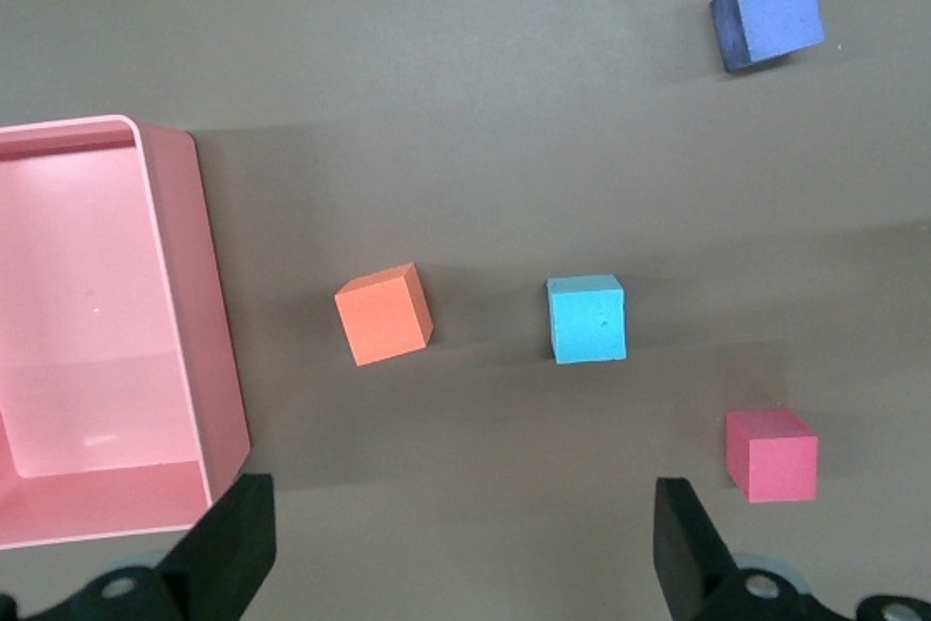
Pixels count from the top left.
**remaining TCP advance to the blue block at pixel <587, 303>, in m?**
0.354

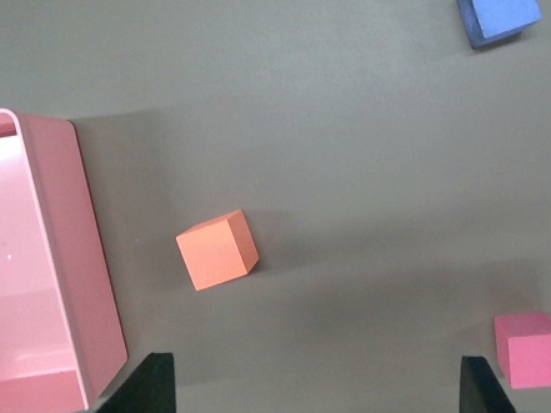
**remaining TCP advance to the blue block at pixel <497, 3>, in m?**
0.319

